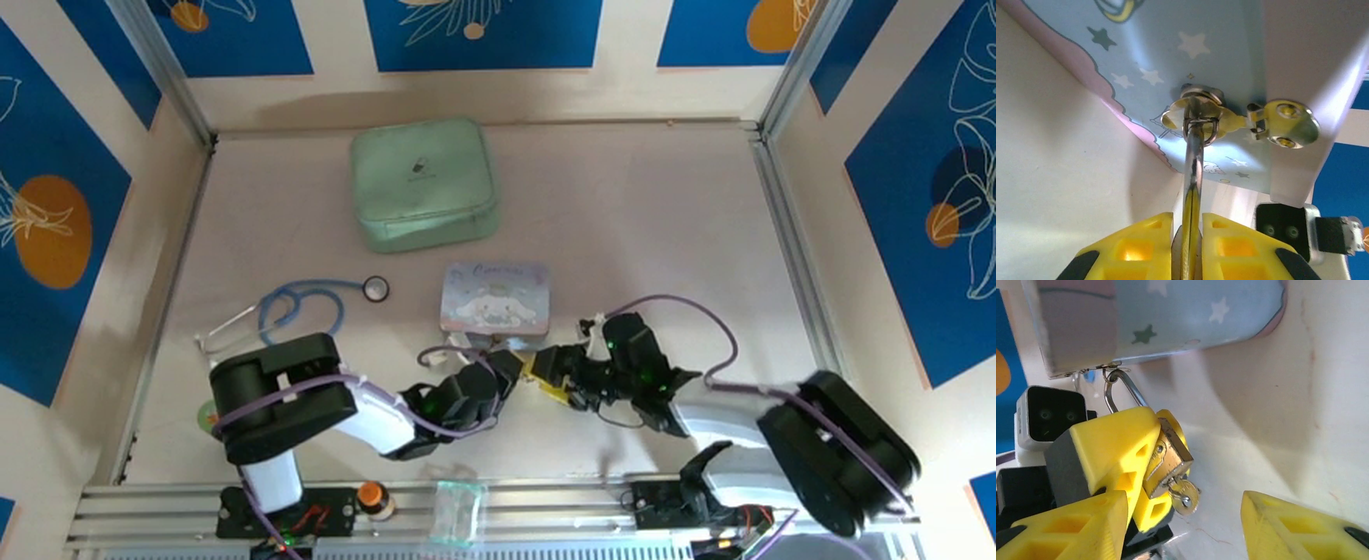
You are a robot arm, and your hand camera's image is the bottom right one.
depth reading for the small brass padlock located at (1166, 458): 0.100 metres
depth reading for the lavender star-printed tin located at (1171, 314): 0.060 metres
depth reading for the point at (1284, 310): 0.078 metres
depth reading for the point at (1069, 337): 0.051 metres
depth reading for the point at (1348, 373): 0.066 metres
